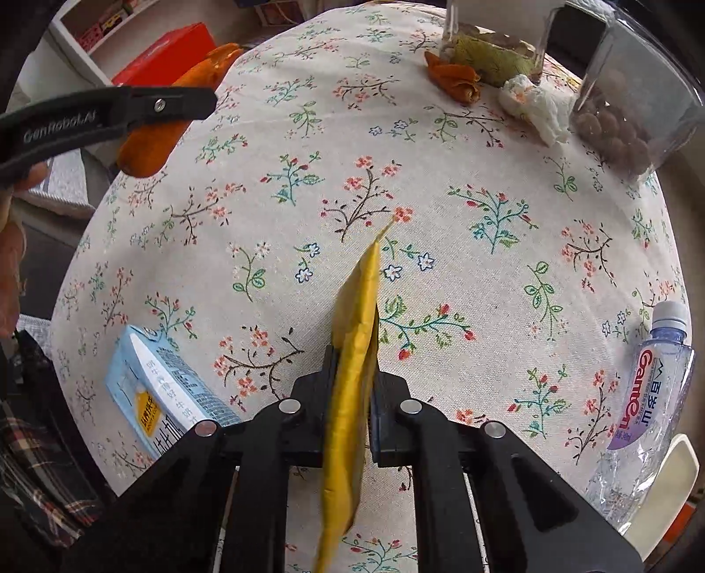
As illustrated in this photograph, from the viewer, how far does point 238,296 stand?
153 mm

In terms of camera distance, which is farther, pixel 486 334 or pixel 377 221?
pixel 377 221

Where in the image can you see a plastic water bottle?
(639, 397)

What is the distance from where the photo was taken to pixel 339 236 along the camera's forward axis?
0.152m

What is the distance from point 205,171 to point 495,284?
223 millimetres

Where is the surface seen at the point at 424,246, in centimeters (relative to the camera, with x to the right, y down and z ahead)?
(3.9, -2.3, 14.5)

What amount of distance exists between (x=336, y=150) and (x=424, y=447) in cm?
17.4

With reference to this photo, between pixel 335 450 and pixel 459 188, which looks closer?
pixel 335 450

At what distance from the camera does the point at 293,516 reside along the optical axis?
117 millimetres

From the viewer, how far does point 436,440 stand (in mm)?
62

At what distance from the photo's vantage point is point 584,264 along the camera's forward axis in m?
0.127

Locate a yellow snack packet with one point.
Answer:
(359, 309)

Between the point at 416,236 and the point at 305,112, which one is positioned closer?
the point at 416,236

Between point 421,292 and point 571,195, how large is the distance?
137 millimetres

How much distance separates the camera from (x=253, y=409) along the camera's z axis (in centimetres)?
13.6

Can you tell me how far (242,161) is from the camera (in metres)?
0.178

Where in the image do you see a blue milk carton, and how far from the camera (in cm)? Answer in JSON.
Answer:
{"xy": [163, 397], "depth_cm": 10.7}

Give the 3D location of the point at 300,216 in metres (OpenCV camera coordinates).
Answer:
(-0.032, -0.043, 0.159)

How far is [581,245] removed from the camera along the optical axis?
13.0 centimetres

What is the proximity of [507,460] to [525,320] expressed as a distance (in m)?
0.097
